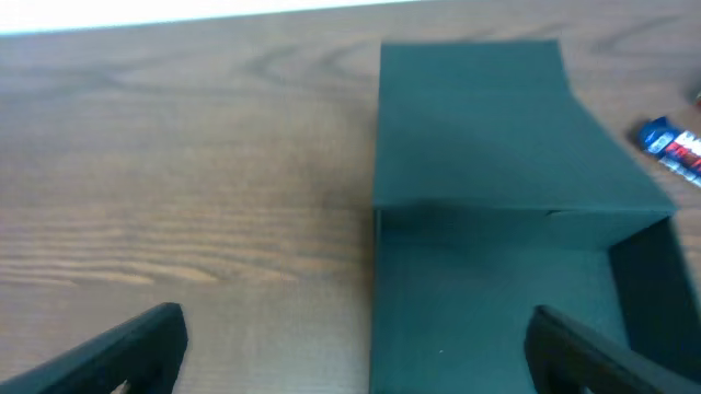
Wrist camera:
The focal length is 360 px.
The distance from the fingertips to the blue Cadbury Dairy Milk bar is 366 mm.
